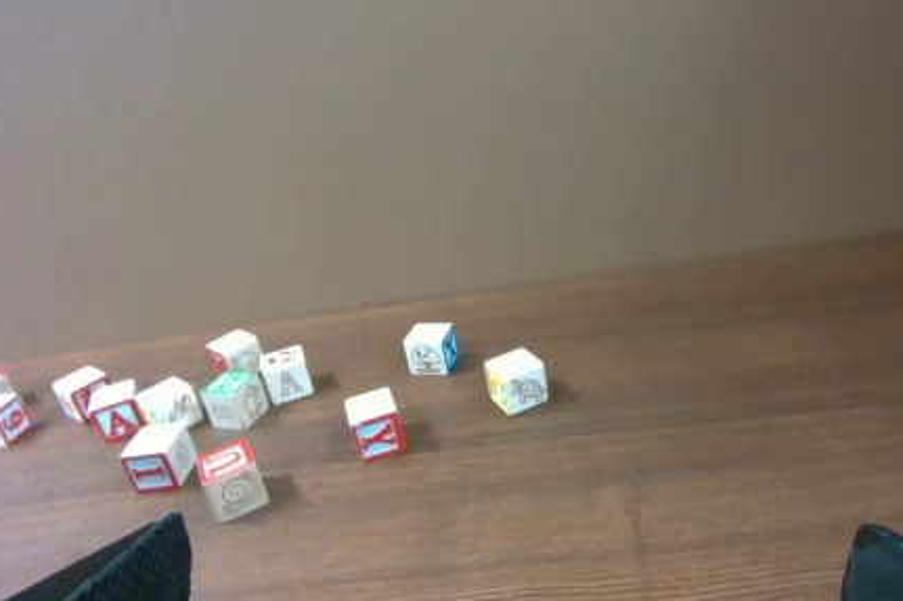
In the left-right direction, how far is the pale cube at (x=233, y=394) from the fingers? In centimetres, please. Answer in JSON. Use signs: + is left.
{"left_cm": 20.1}

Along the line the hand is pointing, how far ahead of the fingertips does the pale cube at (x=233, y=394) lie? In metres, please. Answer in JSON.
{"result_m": 0.333}

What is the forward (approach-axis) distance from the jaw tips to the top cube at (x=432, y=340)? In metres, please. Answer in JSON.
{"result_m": 0.378}

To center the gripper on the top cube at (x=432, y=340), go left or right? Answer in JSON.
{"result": "left"}

